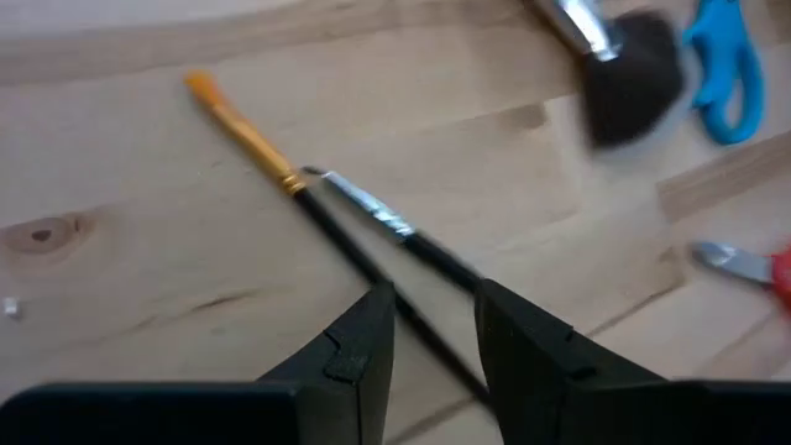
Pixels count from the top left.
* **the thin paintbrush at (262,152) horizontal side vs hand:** left
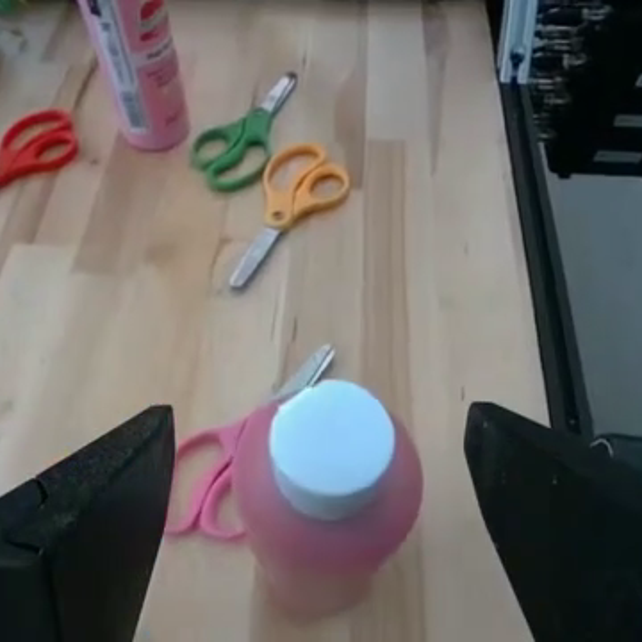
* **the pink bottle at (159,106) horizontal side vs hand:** left
